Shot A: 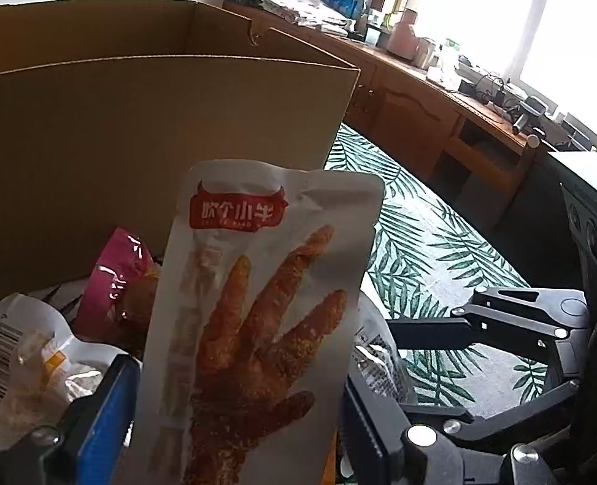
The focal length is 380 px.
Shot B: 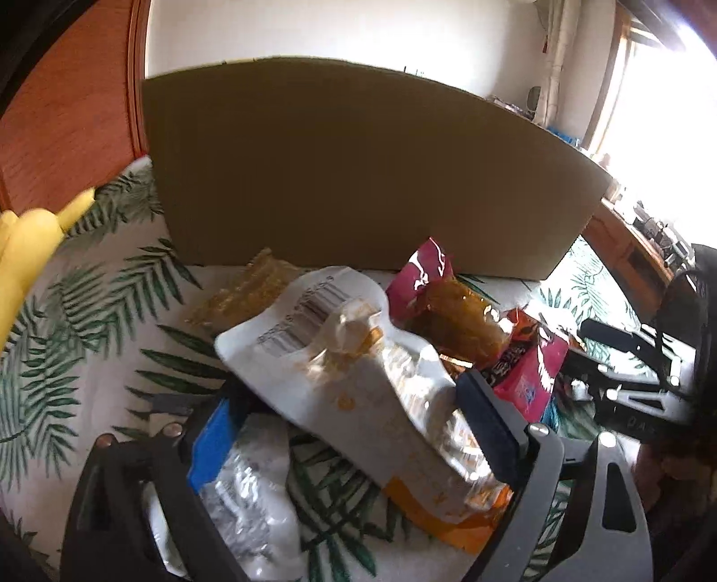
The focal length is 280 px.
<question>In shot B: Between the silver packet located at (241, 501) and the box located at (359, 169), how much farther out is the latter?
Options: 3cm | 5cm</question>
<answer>5cm</answer>
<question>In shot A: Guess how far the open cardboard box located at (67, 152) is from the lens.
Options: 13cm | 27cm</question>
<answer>13cm</answer>
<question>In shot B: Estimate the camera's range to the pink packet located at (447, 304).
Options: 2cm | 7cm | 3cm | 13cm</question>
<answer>13cm</answer>
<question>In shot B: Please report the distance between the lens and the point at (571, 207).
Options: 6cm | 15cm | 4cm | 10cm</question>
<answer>15cm</answer>
